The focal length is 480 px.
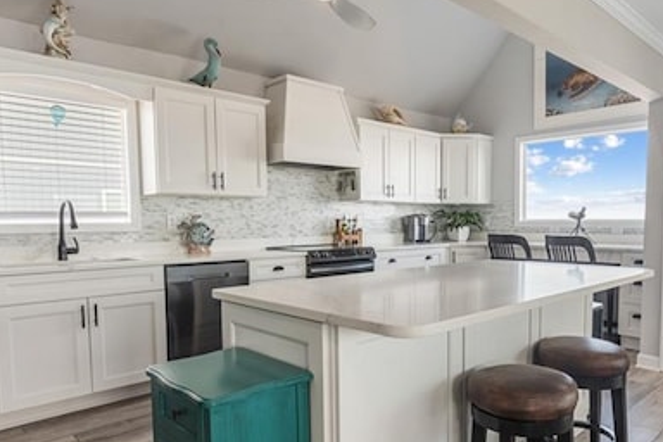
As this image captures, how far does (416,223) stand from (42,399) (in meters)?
4.04

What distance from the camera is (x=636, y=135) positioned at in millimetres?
4747

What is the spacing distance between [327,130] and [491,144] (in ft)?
7.98

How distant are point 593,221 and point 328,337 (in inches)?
179

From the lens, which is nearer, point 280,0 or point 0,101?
point 0,101

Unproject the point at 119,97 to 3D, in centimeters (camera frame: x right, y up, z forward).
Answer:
(-155, 90, 377)

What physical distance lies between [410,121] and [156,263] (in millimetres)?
3794

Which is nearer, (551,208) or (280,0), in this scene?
(280,0)

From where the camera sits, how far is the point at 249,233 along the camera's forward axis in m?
4.57

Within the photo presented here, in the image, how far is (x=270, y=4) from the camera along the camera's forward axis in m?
4.06

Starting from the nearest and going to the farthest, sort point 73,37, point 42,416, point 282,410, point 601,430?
point 282,410
point 601,430
point 42,416
point 73,37

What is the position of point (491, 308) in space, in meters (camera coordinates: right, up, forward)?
(0.49, -0.27, 1.42)

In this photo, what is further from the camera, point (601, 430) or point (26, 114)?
point (26, 114)

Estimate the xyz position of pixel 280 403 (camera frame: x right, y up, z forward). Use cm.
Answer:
(-15, -55, 144)

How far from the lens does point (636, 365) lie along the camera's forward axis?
3.71 metres

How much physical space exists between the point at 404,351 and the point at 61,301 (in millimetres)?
2392

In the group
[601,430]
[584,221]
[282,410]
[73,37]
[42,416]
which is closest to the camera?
[282,410]

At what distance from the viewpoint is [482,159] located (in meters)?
5.86

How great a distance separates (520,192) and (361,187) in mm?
2048

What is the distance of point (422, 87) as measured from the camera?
18.9 ft

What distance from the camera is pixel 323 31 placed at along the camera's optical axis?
4524mm

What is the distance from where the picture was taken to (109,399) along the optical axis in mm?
3315

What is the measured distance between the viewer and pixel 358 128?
5.24m
